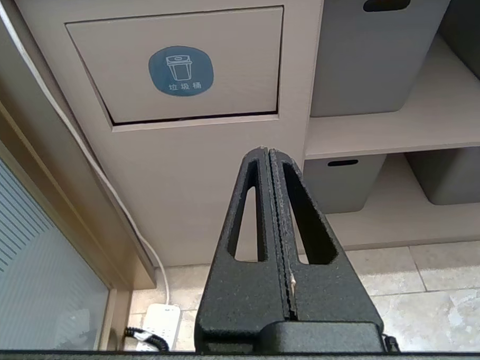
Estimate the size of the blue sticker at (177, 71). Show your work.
Real size ≈ 9.9 cm
Endpoints: (149, 71), (213, 71)
Apparent size = 213 − 149 = 64 px
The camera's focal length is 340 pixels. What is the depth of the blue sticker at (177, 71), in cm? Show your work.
Distance from the camera = focal length × real size / apparent size = 340 × 9.9 / 64 = 52.6 cm
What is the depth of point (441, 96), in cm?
80.3
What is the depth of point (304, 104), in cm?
59.1
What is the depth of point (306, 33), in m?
0.493
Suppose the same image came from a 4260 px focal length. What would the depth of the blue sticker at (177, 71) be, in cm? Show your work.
Distance from the camera = focal length × real size / apparent size = 4260 × 9.9 / 64 = 659.0 cm
